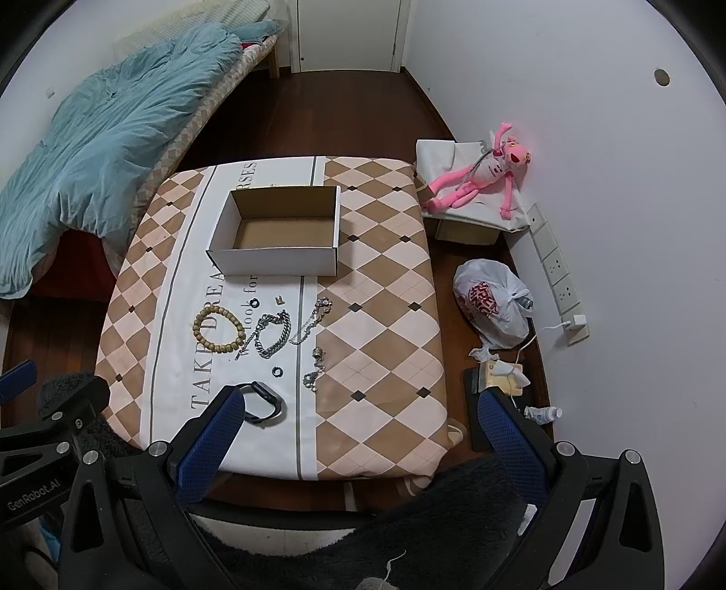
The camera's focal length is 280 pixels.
The spot at <347, 333> vs the pink plush toy at pixel <481, 182>: is the first one farther from the camera?
No.

In this picture, how far from the camera is the wall power strip at pixel <558, 272> in cm? A rough figure will do. Just the number.
65

For this image, determine the depth of the checkered table at pixel <386, 318>. I need it in cm. A rough figure will do. Just the number.
38

how far away is the black wristband at pixel <266, 403> from the camera in this shot
I need it in cm. A rough figure will do. Just the number.
32

So how far away from us is the white plastic bag at pixel <492, 304> in this picture in cm? A rough figure will do. Just the number.
69

Estimate depth: the spot at <218, 111>. I need it in cm. A rough figure will do. Just the number.
137

In this picture, how far from the camera is the spot at <214, 379> in cm? A rough figure will do. Just the number.
33

